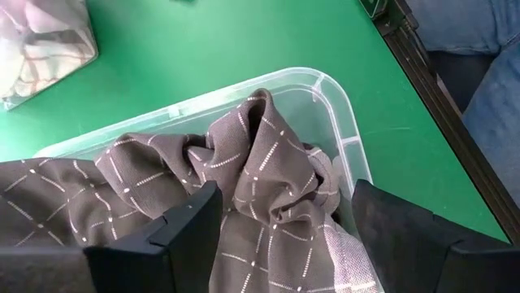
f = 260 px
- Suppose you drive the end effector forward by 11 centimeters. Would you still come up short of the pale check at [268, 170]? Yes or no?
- no
